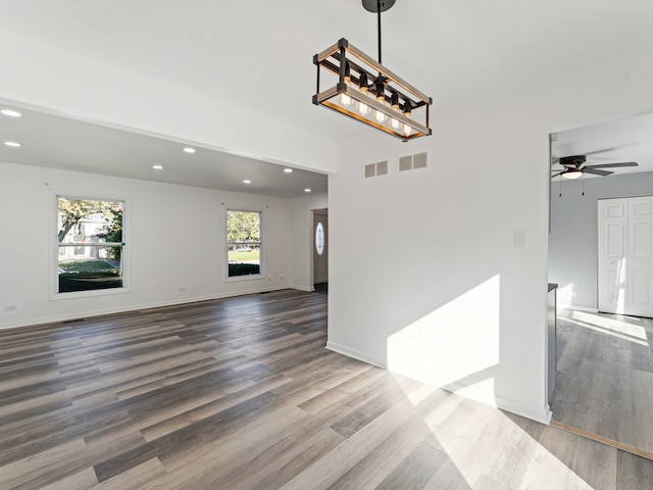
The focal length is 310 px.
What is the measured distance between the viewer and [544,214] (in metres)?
2.38

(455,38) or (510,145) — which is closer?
(455,38)

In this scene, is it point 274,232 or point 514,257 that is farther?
point 274,232

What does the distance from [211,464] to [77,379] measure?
2.10m

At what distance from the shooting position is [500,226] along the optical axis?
260 centimetres

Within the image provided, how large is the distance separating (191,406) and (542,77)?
12.3 feet

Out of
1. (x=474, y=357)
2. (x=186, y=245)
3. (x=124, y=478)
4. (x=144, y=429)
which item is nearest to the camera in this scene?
(x=124, y=478)

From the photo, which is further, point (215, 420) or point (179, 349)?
point (179, 349)

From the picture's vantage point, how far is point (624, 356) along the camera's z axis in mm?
3674

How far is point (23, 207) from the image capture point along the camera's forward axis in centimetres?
501

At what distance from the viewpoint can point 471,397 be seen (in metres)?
2.74

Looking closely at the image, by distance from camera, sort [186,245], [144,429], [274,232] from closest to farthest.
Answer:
1. [144,429]
2. [186,245]
3. [274,232]

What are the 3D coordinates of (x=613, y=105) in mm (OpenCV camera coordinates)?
(1930, -936, 2102)

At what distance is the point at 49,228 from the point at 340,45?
20.4ft

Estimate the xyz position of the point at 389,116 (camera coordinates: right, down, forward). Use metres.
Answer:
(0.31, -0.63, 1.54)

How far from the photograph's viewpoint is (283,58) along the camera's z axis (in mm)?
2100

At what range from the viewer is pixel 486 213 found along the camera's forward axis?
268cm

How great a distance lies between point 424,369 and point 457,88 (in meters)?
2.52

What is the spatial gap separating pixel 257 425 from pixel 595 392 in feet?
9.83

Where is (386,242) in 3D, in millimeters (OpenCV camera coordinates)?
(642, -27, 3365)

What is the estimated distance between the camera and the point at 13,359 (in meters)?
3.59

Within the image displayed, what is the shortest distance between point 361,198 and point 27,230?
17.8 ft

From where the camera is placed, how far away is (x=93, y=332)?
464cm
